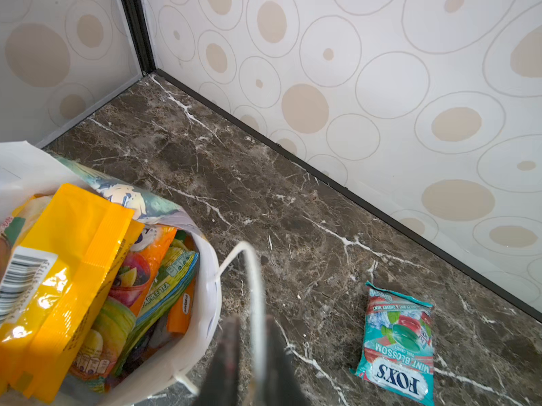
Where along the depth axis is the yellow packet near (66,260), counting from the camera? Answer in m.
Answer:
0.134 m
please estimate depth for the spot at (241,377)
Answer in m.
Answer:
0.346 m
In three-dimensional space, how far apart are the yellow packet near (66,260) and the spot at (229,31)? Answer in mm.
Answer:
465 mm
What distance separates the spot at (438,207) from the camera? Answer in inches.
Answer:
19.6 in
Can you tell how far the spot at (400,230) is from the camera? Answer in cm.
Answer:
55.2 cm
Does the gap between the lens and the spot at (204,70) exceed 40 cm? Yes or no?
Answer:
yes
